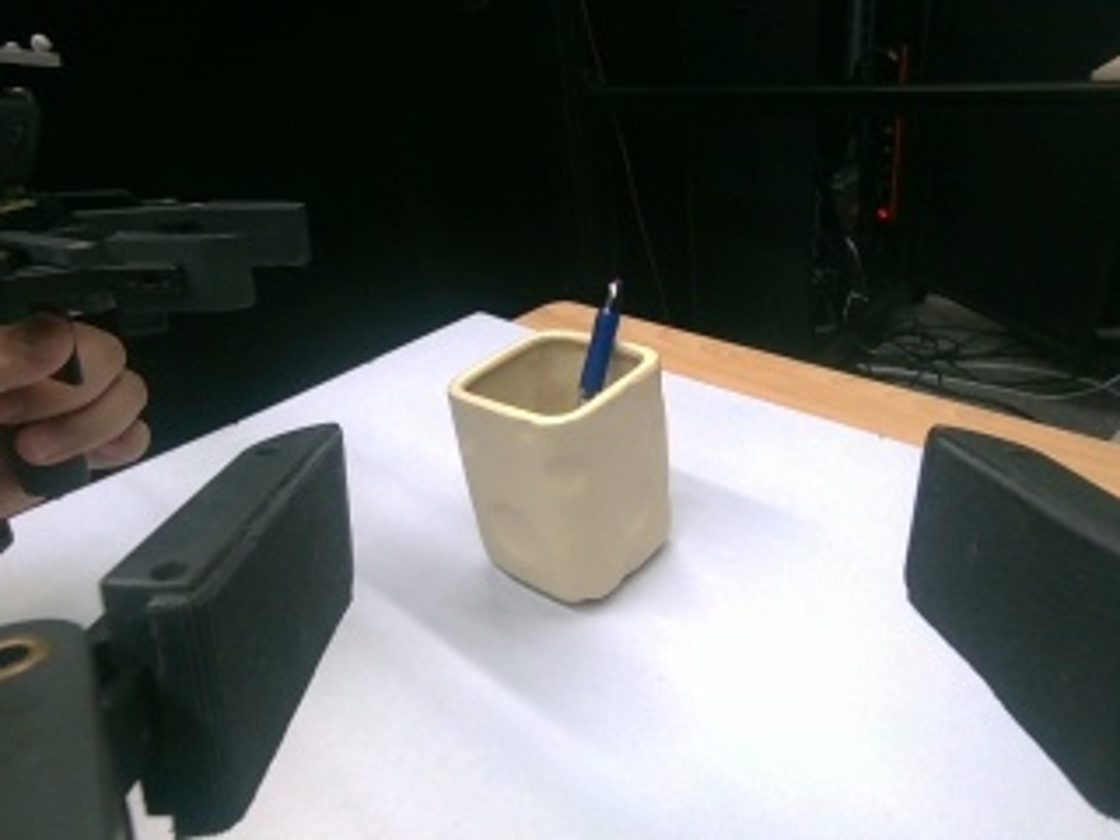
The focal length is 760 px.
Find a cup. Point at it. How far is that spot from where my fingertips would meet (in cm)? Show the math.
Where the fingertips would meet: at (606, 463), depth: about 11.2 cm
Cup: at (565, 474), depth: about 32.6 cm
Forward = object depth - fingertip depth = 32.6 - 11.2 = 21.4 cm
Right of the fingertips: about -0.1 cm
Down from the fingertips: about 1.7 cm
Distance = sqrt(forward^2 + right^2 + down^2) = sqrt(21.4^2 + (-0.1)^2 + 1.7^2) = 21.5 cm
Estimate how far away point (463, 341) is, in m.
0.68
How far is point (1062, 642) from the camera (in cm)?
7.2
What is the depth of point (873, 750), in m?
0.28
